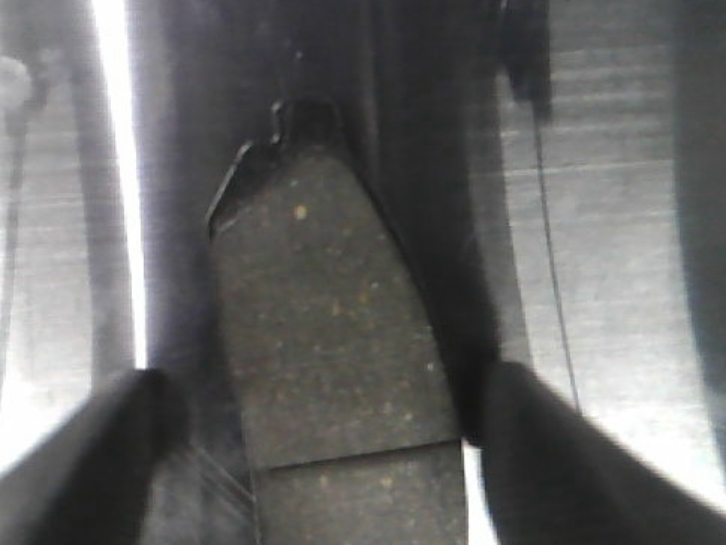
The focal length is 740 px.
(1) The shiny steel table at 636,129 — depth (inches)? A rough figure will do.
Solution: 5 inches.
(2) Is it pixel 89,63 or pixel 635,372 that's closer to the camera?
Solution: Pixel 89,63.
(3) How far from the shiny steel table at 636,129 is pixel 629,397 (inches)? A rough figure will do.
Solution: 2 inches.
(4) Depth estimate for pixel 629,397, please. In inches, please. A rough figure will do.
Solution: 5 inches.
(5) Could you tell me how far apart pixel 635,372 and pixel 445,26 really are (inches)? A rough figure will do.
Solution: 3 inches.
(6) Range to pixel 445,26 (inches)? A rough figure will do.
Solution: 5 inches.
